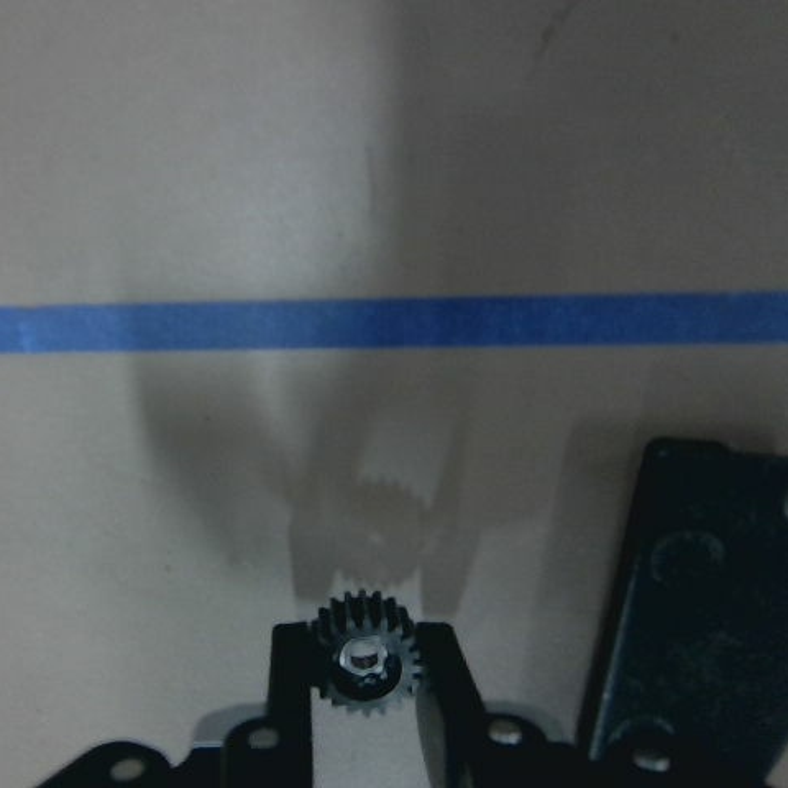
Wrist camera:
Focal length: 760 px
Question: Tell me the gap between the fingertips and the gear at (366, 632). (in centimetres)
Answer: 1.6 centimetres

